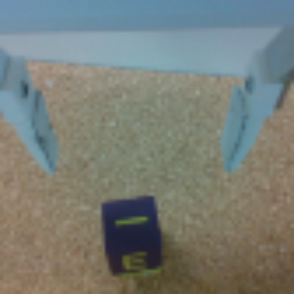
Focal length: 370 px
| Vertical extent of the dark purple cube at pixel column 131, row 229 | 7cm |
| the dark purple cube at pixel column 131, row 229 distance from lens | 22cm |
